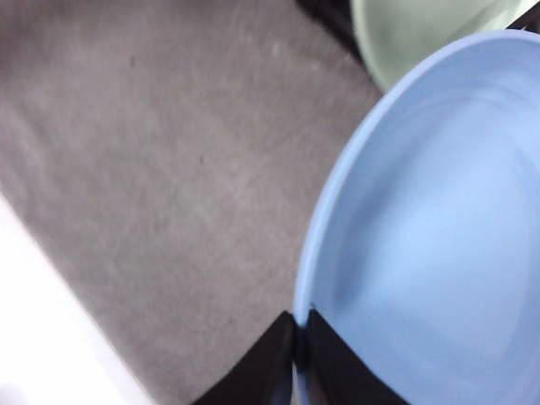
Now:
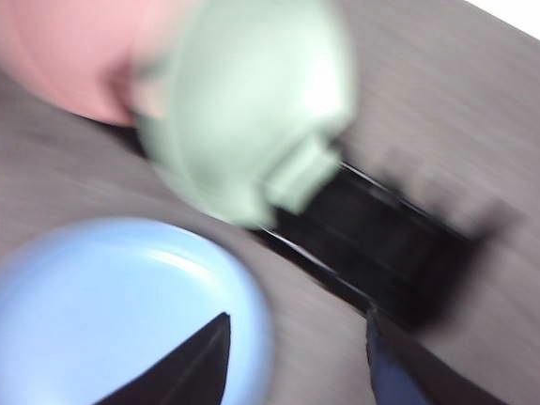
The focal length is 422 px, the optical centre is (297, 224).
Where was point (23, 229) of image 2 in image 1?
[203, 77]
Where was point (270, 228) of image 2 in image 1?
hidden
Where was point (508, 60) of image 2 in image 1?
out of view
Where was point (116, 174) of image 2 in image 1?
[289, 33]
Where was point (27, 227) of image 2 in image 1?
[206, 76]
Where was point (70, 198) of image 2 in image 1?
[245, 52]
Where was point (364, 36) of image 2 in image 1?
out of view
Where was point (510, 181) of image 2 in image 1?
out of view
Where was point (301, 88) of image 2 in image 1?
out of view
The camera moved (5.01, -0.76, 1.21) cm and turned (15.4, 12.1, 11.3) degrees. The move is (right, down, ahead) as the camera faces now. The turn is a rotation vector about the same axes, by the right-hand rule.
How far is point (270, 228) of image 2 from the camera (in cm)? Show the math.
In image 1: hidden, so can't triangulate
Estimated depth ≈ 34.8 cm
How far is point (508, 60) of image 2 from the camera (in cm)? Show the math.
In image 1: out of view, so can't triangulate
Estimated depth ≈ 54.0 cm
